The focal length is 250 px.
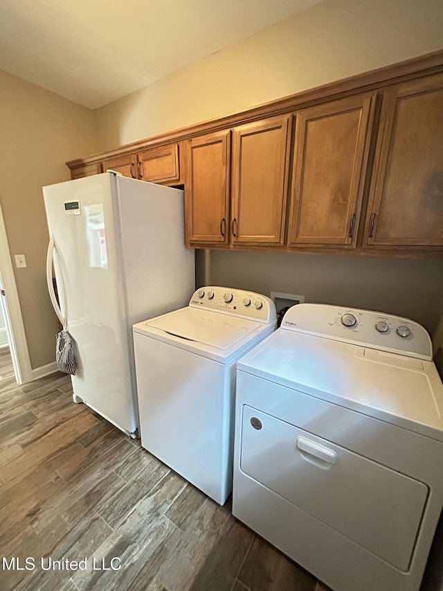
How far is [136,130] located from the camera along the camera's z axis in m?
2.37

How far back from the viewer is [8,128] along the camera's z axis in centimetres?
208

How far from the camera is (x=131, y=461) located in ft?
5.35

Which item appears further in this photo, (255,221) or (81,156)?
(81,156)

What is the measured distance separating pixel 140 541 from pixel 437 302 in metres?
1.95

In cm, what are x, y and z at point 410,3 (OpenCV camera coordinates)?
(92, -143, 121)

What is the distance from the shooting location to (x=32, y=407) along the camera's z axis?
2107 mm

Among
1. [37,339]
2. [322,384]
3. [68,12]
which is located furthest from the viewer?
[37,339]

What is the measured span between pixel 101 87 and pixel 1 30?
0.72 metres

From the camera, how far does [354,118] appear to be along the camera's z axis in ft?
3.72

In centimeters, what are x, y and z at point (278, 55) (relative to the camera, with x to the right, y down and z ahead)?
(36, -150, 155)

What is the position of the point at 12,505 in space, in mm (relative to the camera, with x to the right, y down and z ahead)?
(-1158, 1160, 1364)

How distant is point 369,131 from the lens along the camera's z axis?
111 centimetres

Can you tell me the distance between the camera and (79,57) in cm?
184

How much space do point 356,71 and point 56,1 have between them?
1.72m

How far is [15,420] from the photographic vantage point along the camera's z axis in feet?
6.43

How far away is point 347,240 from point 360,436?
86 centimetres

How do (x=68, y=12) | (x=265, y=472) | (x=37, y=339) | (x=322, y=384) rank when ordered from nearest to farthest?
(x=322, y=384) → (x=265, y=472) → (x=68, y=12) → (x=37, y=339)

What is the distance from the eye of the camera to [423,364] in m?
1.11

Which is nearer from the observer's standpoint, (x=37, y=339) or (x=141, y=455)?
(x=141, y=455)

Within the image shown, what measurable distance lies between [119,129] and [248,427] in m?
2.91

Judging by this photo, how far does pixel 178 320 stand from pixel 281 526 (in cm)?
115

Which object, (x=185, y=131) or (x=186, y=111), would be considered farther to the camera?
(x=186, y=111)
